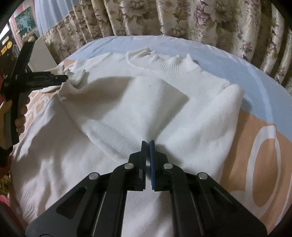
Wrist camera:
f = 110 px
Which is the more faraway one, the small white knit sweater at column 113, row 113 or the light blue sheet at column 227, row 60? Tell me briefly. The light blue sheet lies farther out.
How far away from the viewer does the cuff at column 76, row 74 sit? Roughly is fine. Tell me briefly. Close to 244 mm.
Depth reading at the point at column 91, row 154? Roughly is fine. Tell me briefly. 130 mm, roughly.
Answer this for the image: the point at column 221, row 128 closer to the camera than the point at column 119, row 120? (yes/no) Yes.
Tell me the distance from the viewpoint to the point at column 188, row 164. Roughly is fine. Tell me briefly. Maybe 102 mm.
